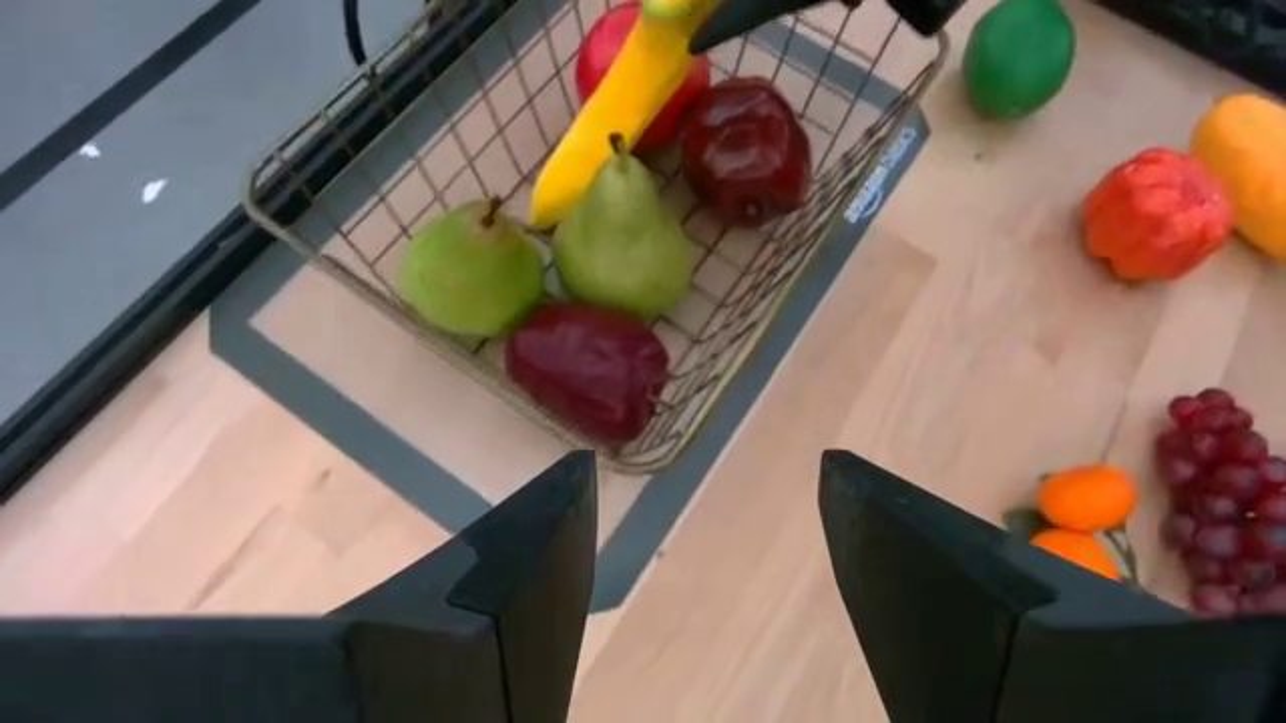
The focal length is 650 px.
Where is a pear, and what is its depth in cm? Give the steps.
Location: (623, 250)
Edges: (577, 205), (691, 273)
Span in the image = √((691 − 577)² + (273 − 205)²) = 133 px
Physical span ≈ 7.1 cm
Depth = focal length × physical span / span in the image = 650 × 7.1 / 133 = 34.7 cm
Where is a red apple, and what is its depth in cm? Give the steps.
Location: (748, 153)
Edges: (711, 86), (776, 216)
Span in the image = √((776 − 711)² + (216 − 86)²) = 145 px
Physical span ≈ 8.3 cm
Depth = focal length × physical span / span in the image = 650 × 8.3 / 145 = 37.2 cm
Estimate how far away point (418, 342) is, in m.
0.382
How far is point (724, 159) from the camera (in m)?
0.357
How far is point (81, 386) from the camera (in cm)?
34.2
